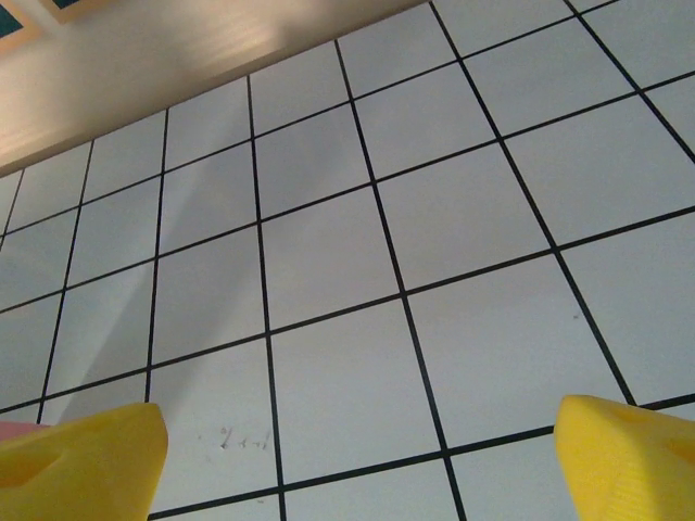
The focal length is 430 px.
Question: What's the z-distance of the counter seen at column 467, row 217 from the camera?
Answer: From the lens, the counter seen at column 467, row 217 is about 30 centimetres away.

Question: What's the z-distance of the spot at pixel column 404, row 252 from the camera?
Answer: From the lens, the spot at pixel column 404, row 252 is about 30 centimetres away.

Question: What's the z-distance of the spot at pixel column 189, row 152 from the camera?
Answer: From the lens, the spot at pixel column 189, row 152 is about 43 centimetres away.

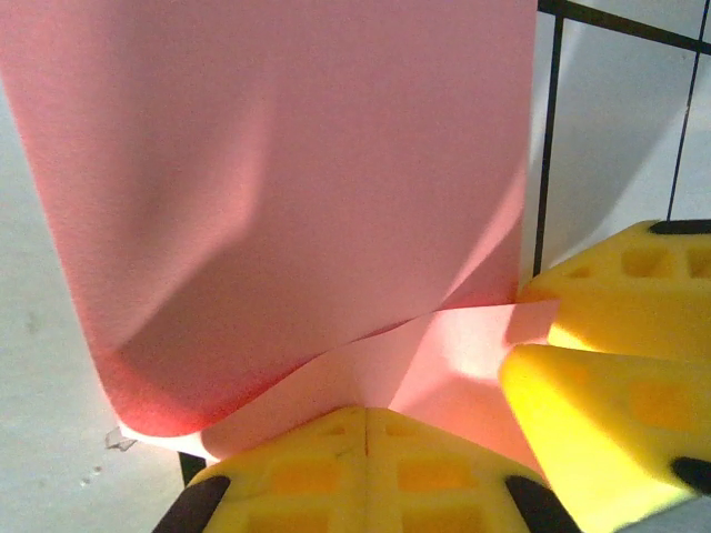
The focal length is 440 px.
Question: What's the z-distance of the sheet seen at column 289, row 166 from the camera?
Answer: From the lens, the sheet seen at column 289, row 166 is about 7 centimetres away.

Question: What's the z-distance of the spot at pixel column 512, row 386 from the camera?
Answer: From the lens, the spot at pixel column 512, row 386 is about 10 centimetres away.

Question: What's the z-distance of the spot at pixel column 119, row 122 from the camera?
Answer: From the lens, the spot at pixel column 119, row 122 is about 6 centimetres away.

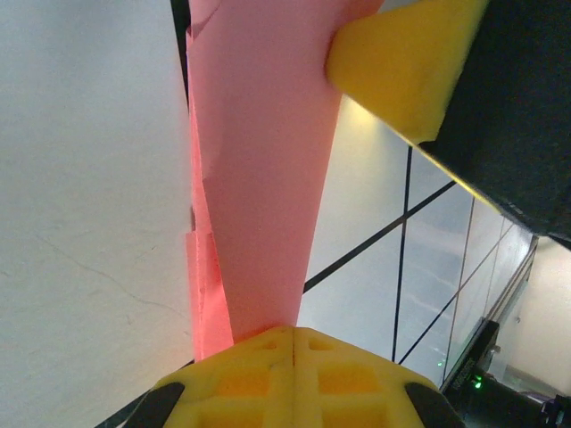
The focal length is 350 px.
Question: What's the z-distance of the spot at pixel column 376, row 348 from the camera?
Answer: From the lens, the spot at pixel column 376, row 348 is about 18 centimetres away.

Question: What's the z-distance of the narrow pink strip seen at column 260, row 178 from the camera?
Answer: From the lens, the narrow pink strip seen at column 260, row 178 is about 9 centimetres away.

Question: What's the z-distance of the spot at pixel column 409, row 384 from the camera?
Answer: From the lens, the spot at pixel column 409, row 384 is about 6 centimetres away.

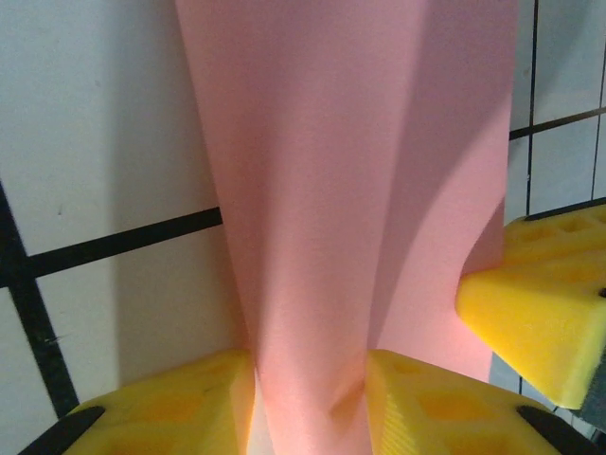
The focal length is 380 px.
Question: What's the z-distance of the paper seen at column 323, row 171 from the camera?
Answer: From the lens, the paper seen at column 323, row 171 is about 8 centimetres away.

Question: What's the z-distance of the spot at pixel column 44, row 67 from the camera?
Answer: From the lens, the spot at pixel column 44, row 67 is about 6 centimetres away.

Question: What's the z-distance of the spot at pixel column 293, row 351 from the camera?
Answer: From the lens, the spot at pixel column 293, row 351 is about 9 centimetres away.

